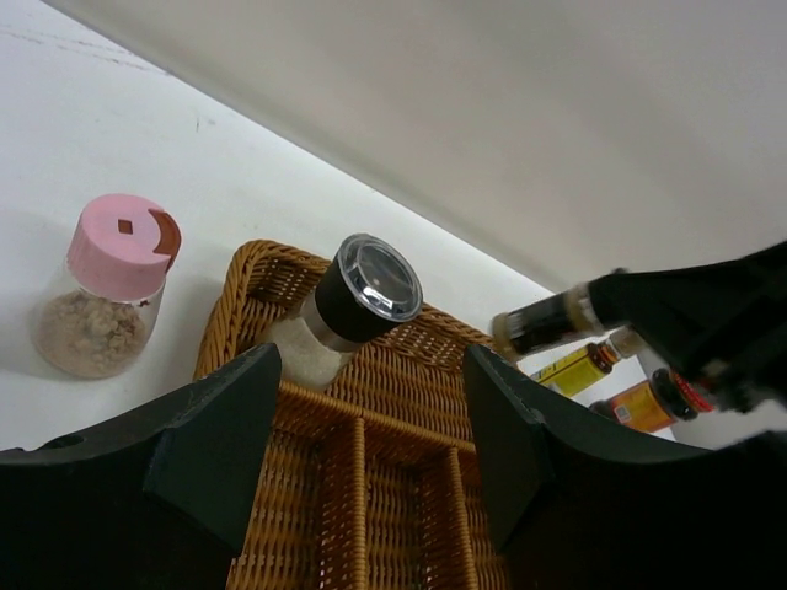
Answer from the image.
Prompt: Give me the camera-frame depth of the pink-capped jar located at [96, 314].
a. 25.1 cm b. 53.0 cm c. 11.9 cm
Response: a

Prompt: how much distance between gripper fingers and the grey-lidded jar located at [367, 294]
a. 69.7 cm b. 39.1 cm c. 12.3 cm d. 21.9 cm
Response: c

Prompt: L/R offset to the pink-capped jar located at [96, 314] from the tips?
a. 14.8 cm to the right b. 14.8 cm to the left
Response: b

